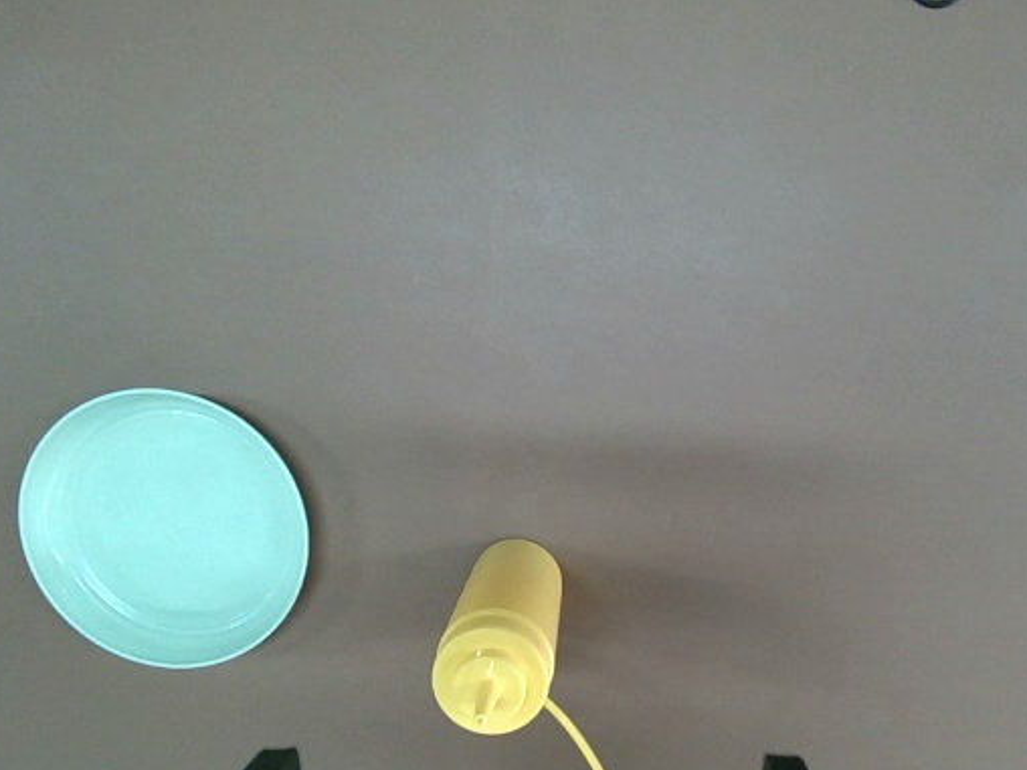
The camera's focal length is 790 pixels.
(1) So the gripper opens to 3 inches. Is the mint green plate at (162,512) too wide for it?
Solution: yes
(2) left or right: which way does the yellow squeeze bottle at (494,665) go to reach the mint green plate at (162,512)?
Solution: left
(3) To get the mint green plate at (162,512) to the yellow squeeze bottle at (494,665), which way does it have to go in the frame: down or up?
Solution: down
